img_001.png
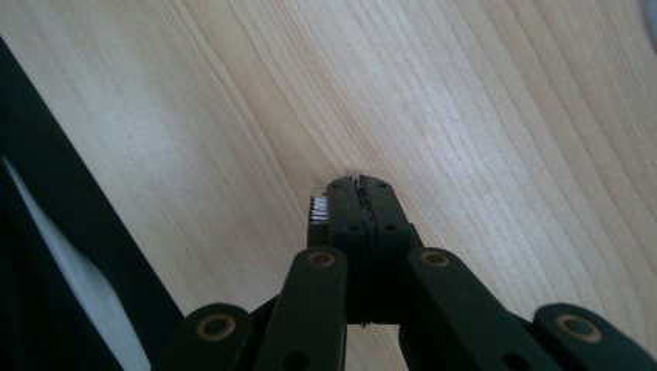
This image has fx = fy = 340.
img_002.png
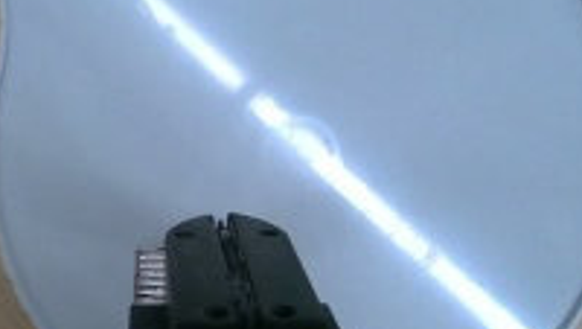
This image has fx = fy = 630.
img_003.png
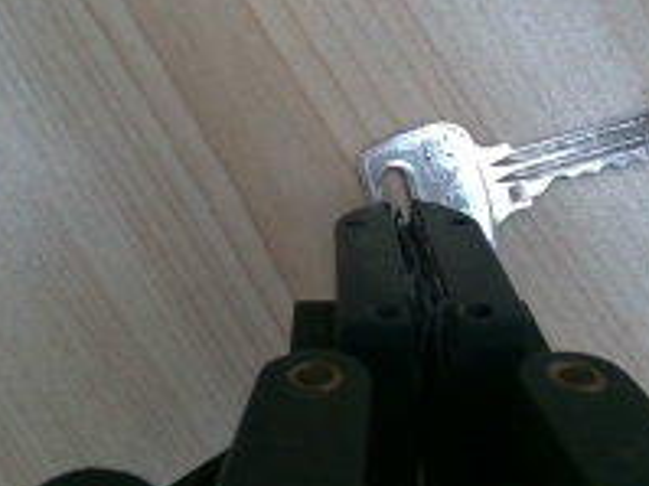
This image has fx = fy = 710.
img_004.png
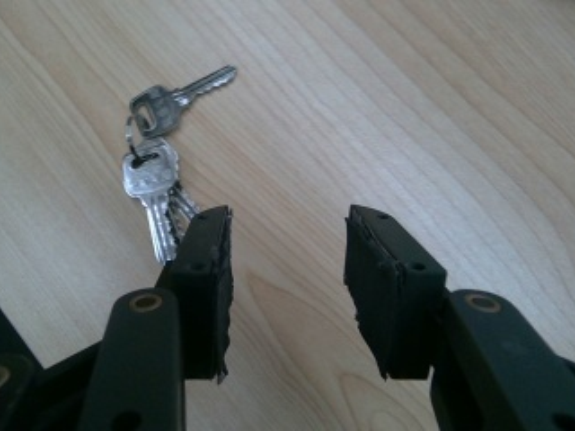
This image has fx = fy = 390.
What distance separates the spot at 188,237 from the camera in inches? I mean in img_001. It's about 6.9 inches away.
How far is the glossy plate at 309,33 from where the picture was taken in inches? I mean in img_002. It's roughly 7.0 inches from the lens.
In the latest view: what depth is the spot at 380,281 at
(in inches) Approximately 3.3 inches.
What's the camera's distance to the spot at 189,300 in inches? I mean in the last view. The spot at 189,300 sits about 2.9 inches away.
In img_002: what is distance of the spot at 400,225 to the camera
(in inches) I'd say 7.0 inches.
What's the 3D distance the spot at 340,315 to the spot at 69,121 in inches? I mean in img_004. Close to 6.1 inches.
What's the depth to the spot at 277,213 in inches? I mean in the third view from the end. 6.9 inches or so.
